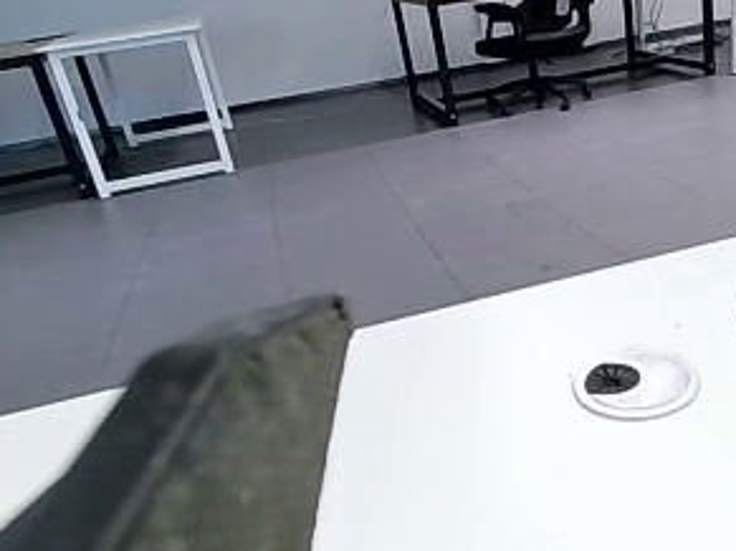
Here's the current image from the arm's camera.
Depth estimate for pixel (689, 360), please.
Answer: 37.3 cm
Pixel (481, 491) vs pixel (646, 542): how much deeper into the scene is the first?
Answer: 4.6 cm
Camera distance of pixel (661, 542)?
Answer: 26.6 cm
